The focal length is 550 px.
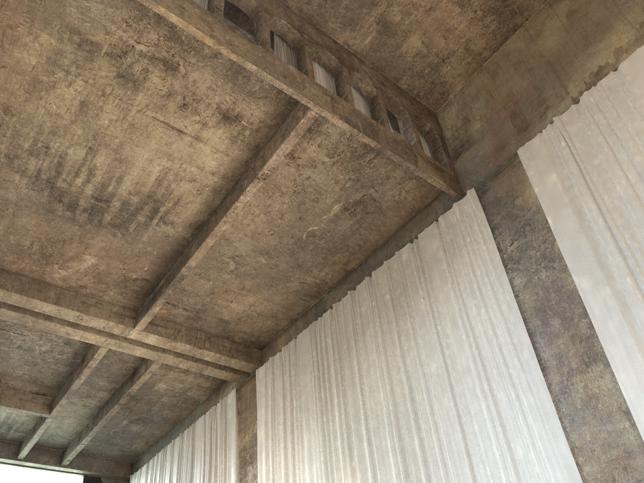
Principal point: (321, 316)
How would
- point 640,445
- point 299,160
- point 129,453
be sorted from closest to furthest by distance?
1. point 640,445
2. point 299,160
3. point 129,453

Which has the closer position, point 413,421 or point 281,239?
point 413,421

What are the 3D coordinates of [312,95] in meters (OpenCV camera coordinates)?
(-0.16, -3.53, 8.85)

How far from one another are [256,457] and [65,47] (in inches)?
383

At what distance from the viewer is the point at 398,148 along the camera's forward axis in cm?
993

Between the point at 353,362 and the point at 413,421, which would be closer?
the point at 413,421

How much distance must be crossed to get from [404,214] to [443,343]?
3.29 meters

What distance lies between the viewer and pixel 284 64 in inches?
347

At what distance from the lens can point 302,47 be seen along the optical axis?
9810 mm

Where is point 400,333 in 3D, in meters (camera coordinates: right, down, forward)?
(1.53, 0.33, 10.78)

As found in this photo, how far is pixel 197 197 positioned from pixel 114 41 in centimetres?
318

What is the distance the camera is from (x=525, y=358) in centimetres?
829

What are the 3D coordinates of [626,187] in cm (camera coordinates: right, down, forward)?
(427, -181, 777)

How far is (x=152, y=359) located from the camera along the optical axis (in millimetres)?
14413

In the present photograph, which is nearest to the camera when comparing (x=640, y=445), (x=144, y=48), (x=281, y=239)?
(x=640, y=445)

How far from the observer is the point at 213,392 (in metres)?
17.2

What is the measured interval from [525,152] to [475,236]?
1.63 m

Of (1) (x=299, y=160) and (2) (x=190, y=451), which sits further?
(2) (x=190, y=451)

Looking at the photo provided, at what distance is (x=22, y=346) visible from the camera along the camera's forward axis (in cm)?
1439

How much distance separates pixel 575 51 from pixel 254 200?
250 inches

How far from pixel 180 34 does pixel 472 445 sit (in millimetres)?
7661

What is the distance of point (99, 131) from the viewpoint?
9.49m

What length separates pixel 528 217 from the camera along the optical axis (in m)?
9.27
